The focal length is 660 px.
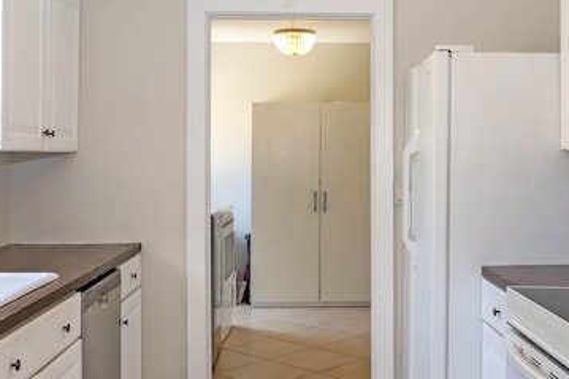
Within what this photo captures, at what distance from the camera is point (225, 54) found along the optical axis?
6342 millimetres

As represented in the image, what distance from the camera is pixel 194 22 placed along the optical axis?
3.26 m

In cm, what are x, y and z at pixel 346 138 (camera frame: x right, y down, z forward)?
(55, -45, 575)

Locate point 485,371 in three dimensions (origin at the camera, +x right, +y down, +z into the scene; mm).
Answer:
(765, 690, 2471)

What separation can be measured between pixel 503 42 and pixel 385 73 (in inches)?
24.6

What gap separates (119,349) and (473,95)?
183 cm

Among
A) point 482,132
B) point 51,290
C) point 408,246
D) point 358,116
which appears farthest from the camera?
point 358,116

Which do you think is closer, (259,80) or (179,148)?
(179,148)

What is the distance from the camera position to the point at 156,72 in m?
3.29

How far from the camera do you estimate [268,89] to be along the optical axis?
6.38 metres

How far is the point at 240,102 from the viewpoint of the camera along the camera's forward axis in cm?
639

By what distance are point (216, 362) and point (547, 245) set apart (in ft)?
7.93

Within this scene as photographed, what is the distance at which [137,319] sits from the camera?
3237 millimetres

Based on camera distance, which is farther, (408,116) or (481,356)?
(408,116)

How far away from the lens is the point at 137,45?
10.8ft

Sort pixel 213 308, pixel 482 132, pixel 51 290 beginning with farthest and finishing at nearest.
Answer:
pixel 213 308, pixel 482 132, pixel 51 290

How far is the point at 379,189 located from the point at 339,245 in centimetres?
257

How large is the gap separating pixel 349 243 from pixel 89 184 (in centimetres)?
293

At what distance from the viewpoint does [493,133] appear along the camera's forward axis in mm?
2502

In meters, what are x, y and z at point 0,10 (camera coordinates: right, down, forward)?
(-1.03, -0.65, 2.43)

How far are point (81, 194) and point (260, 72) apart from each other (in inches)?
132

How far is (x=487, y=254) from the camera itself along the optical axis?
8.30ft
